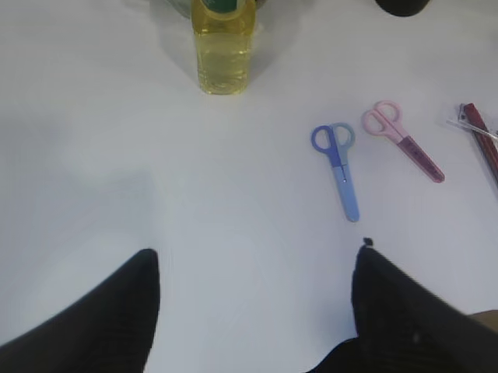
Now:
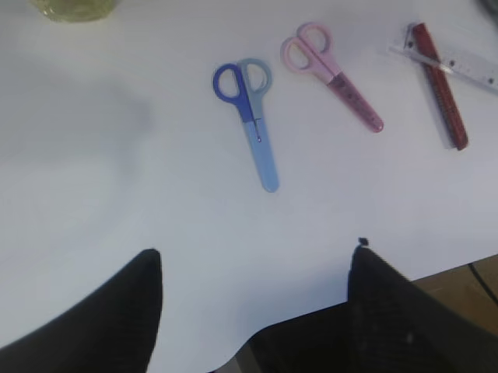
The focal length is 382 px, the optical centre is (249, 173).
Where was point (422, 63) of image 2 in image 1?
[473, 131]
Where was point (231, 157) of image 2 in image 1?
[322, 192]
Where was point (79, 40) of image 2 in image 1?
[222, 106]
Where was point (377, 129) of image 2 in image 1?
[439, 180]
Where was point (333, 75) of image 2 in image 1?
[402, 137]
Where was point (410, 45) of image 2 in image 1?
[462, 118]
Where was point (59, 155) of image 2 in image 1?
[200, 181]
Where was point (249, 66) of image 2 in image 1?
[338, 128]
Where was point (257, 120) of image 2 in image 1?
[343, 165]
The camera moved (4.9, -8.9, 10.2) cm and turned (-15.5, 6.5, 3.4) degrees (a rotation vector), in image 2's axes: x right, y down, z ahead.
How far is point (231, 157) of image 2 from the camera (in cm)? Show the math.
Same point in image 1: (322, 192)
Lens distortion: small
Corrected for the turn = (322, 192) rotated by (15.5, -6.5, -3.4) degrees = (277, 85)
Shift in y = 85 − 157 = -72 px
Pixels from centre = 85 − 173 = -88 px
Depth = (focal length × move down − pixels from centre × move ahead) / shift = (382 × (-8.9) − (-88) × 10.2) / (-72) = (-3399.8 − (-897.6)) / (-72) = -2502.2 / (-72) = 34.8 cm
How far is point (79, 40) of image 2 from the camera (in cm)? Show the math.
Same point in image 1: (222, 106)
Lens distortion: small
Corrected for the turn = (222, 106) rotated by (15.5, -6.5, -3.4) degrees = (165, -8)
Shift in x = 165 − 79 = 86 px
Pixels from centre = 165 − 249 = -84 px
Depth = (focal length × move right − pixels from centre × move ahead) / shift = (382 × 4.9 − (-84) × 10.2) / 86 = (1871.8 − (-856.8)) / 86 = 2728.6 / 86 = 31.7 cm
